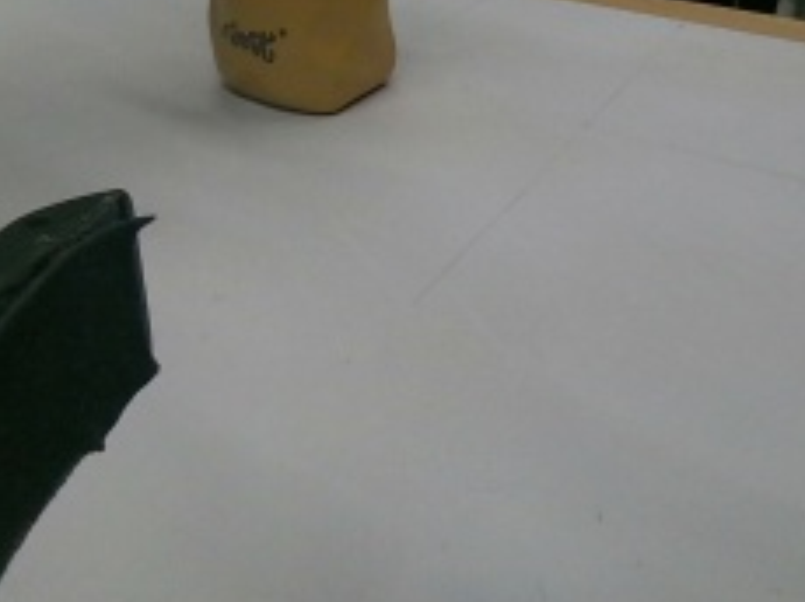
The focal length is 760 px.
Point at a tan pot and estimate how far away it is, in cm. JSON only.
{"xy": [299, 1], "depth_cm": 30.6}
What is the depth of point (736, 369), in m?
0.21
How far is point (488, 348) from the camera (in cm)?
21.4
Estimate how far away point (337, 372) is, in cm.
20.7
